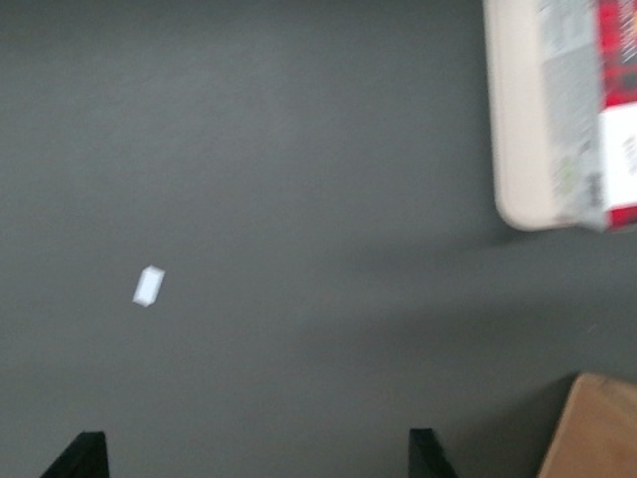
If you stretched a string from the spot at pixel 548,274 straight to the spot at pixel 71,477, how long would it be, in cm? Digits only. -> 49
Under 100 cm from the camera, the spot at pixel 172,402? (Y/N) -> Y
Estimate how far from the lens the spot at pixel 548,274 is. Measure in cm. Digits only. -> 52
